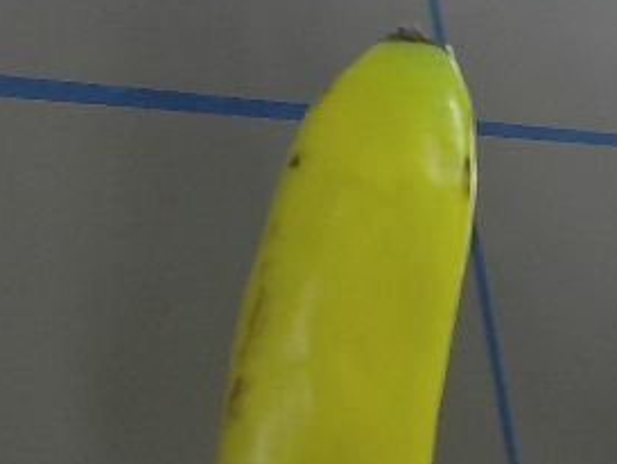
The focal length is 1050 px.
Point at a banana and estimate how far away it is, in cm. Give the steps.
Location: (351, 297)
Edge pixels: (239, 318), (448, 345)
Apparent size = sqrt((448 - 239)^2 + (345 - 318)^2) = 211 px
Physical size: about 3.5 cm
Distance = focal length * physical size / apparent size = 1050 * 3.5 / 211 = 17.4 cm
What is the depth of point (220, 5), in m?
0.568
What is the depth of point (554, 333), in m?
0.699
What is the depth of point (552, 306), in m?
0.705
